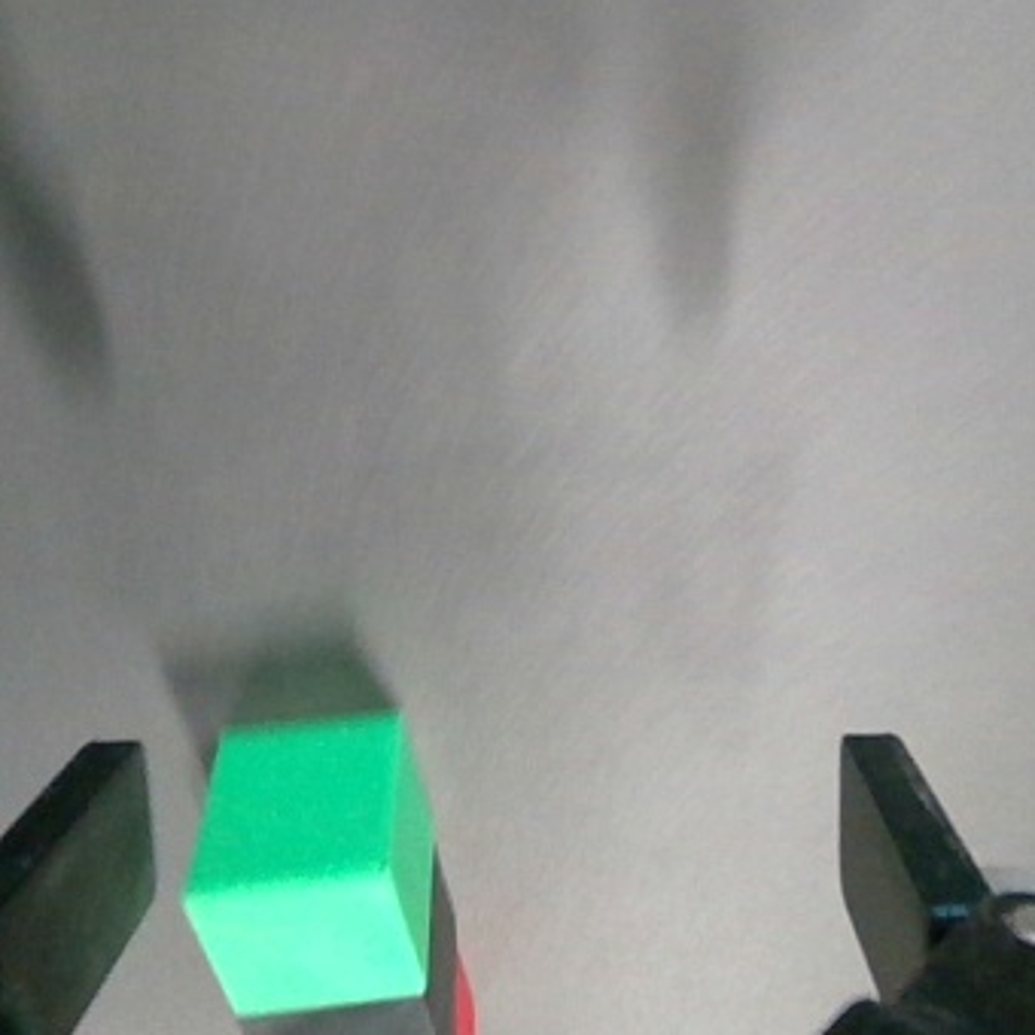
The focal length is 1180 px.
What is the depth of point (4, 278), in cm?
16.9
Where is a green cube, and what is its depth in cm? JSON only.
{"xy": [308, 890], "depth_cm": 18.7}
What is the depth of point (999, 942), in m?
0.10
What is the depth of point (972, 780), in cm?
24.3
